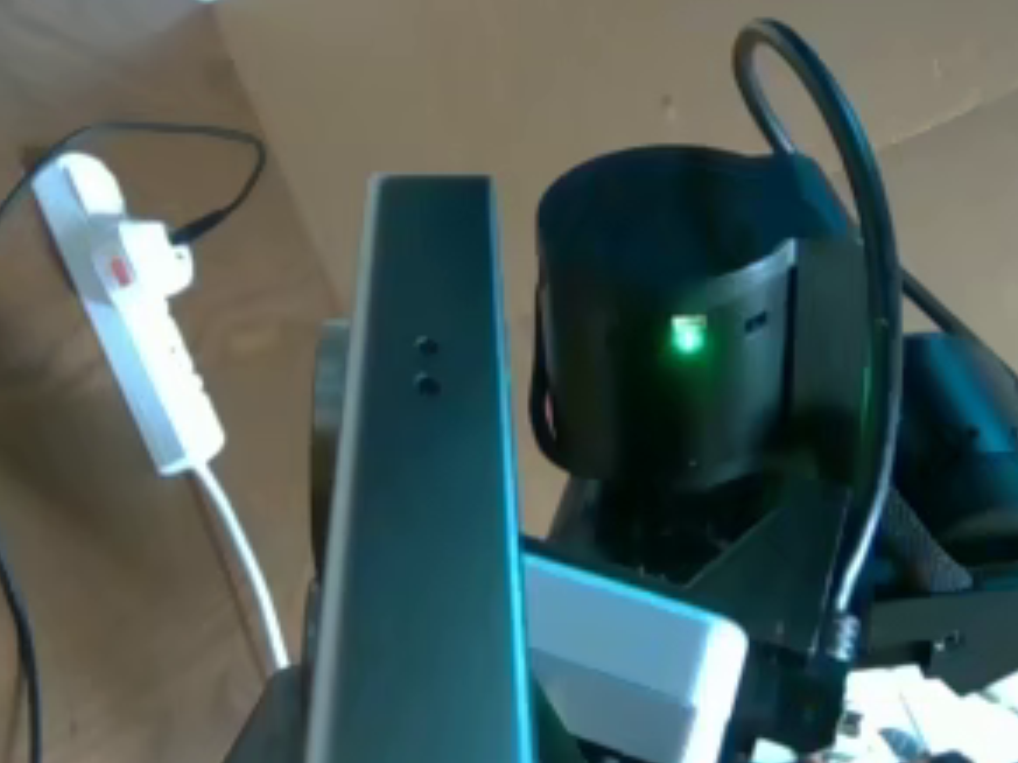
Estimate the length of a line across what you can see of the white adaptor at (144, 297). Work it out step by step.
Real size ≈ 20.9 cm
Endpoints: (80, 154), (215, 454)
Apparent size = √((215 − 80)² + (454 − 154)²) = 329 px
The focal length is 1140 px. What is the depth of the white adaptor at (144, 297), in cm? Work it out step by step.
Distance from the camera = focal length × real size ÷ apparent size = 1140 × 20.9 ÷ 329 = 72.4 cm
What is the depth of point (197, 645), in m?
0.666
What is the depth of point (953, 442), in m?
0.274
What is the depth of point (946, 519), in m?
0.260
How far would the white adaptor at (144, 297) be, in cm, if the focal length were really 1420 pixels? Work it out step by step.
Distance from the camera = focal length × real size ÷ apparent size = 1420 × 20.9 ÷ 329 = 90.2 cm
